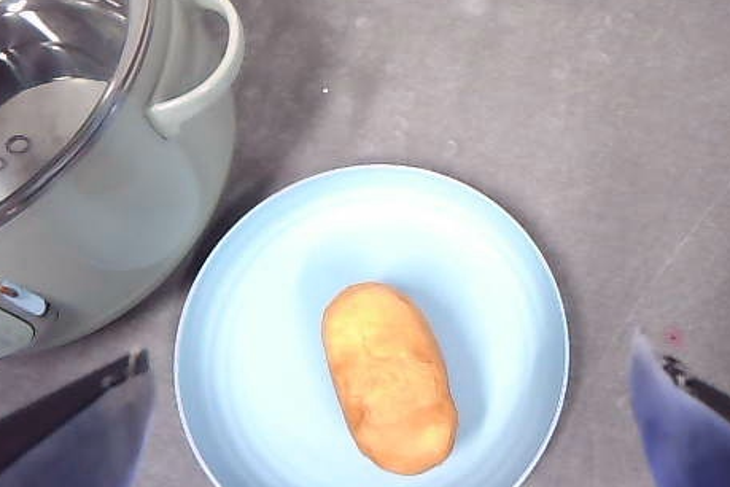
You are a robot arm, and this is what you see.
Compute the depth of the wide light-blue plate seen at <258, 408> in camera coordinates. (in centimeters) 37.2 cm.
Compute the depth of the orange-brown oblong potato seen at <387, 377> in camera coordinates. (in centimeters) 32.1 cm.
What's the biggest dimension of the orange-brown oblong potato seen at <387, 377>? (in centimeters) It's 8.9 cm long.
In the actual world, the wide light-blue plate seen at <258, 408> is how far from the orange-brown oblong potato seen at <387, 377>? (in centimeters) Estimated: 8.9 cm.
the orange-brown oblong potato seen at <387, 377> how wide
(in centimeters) Approximately 5.1 cm.
